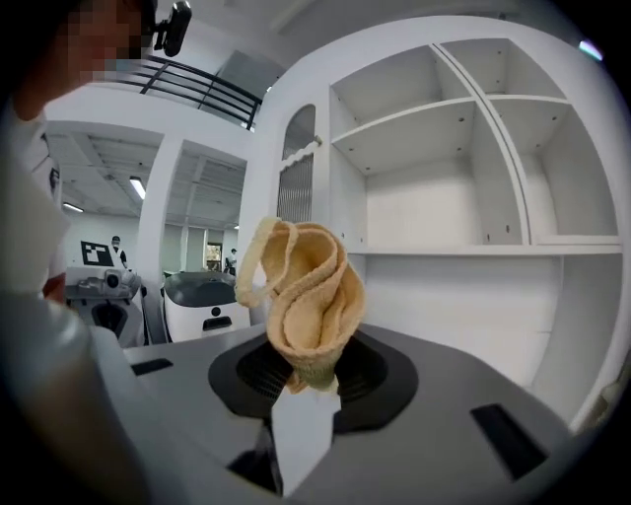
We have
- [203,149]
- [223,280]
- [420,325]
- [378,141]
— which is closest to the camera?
[378,141]

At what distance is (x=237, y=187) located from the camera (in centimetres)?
263.4

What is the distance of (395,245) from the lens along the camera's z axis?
18.98 inches

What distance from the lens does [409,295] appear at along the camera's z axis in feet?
1.440

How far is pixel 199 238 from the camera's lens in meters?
5.038

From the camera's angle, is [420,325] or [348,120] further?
[348,120]

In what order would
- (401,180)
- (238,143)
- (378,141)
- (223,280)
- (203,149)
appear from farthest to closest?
(238,143)
(203,149)
(223,280)
(401,180)
(378,141)

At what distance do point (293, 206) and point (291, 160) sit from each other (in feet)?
0.582

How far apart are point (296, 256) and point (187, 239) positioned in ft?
21.888

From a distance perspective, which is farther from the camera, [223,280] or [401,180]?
[223,280]

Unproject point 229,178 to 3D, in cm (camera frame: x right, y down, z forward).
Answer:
(-148.0, -123.9, 226.6)

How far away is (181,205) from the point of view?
308.4cm

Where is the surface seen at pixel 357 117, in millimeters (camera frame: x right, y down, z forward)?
(198, -593, 533)

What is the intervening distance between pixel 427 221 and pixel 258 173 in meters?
1.422

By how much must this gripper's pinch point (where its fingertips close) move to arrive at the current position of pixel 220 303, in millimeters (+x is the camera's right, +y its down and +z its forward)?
(-519, 255, 626)

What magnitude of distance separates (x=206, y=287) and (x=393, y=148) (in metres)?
1.037

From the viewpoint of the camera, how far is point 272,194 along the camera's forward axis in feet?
1.828

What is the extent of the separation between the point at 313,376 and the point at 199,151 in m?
2.111

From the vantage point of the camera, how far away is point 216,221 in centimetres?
463.9

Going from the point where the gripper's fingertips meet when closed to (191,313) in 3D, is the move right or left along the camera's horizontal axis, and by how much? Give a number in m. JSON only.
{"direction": "left", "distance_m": 0.635}

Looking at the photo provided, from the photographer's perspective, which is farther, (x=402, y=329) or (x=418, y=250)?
(x=402, y=329)

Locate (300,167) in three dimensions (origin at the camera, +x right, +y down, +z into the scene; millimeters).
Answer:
(-46, -278, 469)

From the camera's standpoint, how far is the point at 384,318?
0.489 metres

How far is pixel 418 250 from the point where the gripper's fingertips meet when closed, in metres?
0.245

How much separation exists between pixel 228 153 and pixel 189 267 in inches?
213.55

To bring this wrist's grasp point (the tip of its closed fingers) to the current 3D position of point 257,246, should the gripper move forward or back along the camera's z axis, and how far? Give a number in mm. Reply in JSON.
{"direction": "back", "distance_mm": 25}

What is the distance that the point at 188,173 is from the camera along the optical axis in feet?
6.026
